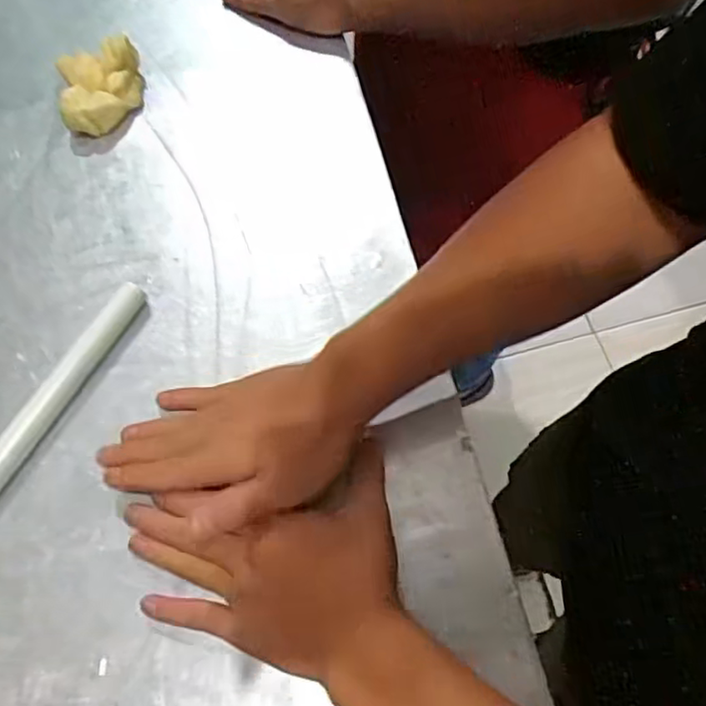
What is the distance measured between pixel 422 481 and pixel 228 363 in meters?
0.151

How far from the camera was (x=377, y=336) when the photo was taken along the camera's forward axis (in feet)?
1.167

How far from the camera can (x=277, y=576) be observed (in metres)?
0.338

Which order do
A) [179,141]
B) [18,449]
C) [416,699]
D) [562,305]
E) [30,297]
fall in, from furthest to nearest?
[179,141] > [30,297] > [18,449] > [562,305] > [416,699]

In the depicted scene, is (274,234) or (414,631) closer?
(414,631)

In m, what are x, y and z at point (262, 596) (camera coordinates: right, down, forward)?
(-0.048, 0.128, 0.341)

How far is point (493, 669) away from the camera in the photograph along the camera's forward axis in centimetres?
36.5

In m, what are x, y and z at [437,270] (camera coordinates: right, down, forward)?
(0.045, -0.044, 0.345)

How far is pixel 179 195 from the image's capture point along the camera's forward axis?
0.500 meters

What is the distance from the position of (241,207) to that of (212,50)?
0.555ft

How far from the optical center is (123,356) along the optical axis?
0.446 m

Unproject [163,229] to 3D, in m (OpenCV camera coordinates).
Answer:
(-0.143, -0.092, 0.486)

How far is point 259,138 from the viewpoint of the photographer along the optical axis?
53.0 cm

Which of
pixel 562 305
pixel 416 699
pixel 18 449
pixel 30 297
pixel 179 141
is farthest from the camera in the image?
pixel 179 141

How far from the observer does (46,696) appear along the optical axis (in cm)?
36.2

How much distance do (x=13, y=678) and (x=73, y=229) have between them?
11.95 inches

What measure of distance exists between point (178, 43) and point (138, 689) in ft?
1.655

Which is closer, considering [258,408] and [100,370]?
[258,408]

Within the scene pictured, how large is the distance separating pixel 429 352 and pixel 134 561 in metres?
0.217

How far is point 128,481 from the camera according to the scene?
1.282 ft

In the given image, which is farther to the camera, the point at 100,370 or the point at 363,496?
the point at 100,370

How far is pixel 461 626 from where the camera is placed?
375mm

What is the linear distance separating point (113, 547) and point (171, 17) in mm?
456
